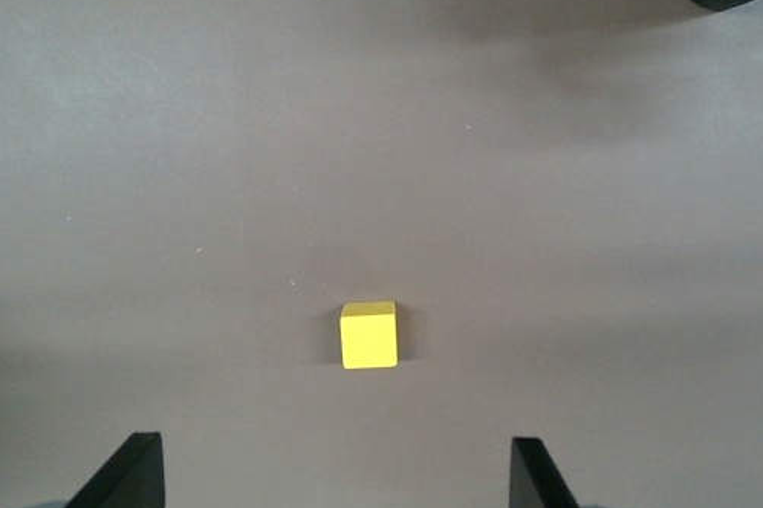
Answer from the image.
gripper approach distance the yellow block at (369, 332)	35.7cm.
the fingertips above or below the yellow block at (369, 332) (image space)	Below.
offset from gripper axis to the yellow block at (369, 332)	Right 0.3cm, down 6.7cm.
